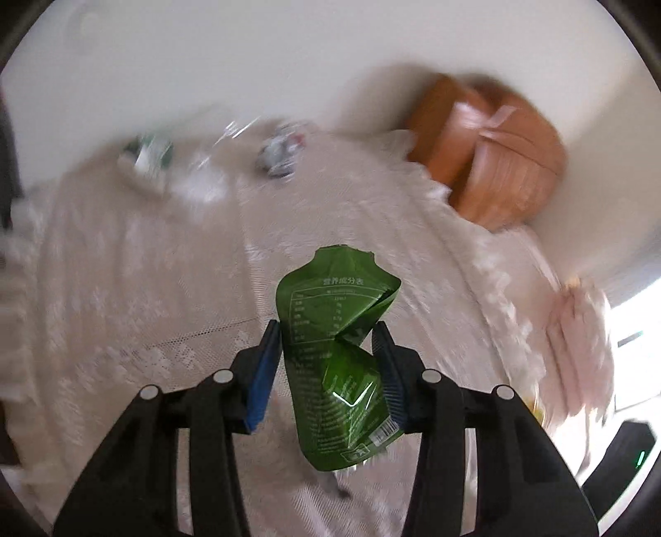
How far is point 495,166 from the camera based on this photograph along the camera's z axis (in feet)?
1.63

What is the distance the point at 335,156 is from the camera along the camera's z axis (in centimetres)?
38.2

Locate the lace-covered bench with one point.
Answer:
(124,289)

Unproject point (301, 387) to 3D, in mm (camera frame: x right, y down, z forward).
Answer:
(-11, 52, 104)

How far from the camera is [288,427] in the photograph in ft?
0.62

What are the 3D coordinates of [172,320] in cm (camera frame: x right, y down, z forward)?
(-13.8, 4.6, 19.7)

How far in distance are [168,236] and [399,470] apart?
0.34 metres

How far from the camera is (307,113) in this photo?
361 mm

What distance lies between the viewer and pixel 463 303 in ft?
1.02

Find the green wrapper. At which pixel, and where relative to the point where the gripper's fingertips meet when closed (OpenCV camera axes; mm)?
[336, 359], offset (5, 3, -28)

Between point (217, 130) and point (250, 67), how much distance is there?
0.367ft

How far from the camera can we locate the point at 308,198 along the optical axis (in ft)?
1.03

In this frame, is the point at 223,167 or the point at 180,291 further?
the point at 223,167

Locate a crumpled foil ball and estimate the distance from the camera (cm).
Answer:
[281,159], 28.7 cm

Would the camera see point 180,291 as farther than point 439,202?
No

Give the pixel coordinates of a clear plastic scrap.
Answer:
(148,159)

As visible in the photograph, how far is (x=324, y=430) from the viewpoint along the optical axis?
0.10 metres

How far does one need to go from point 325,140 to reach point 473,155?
0.32 m

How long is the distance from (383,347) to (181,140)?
0.39 meters

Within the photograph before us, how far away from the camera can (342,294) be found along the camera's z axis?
11.2 centimetres

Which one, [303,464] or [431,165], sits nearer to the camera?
[303,464]
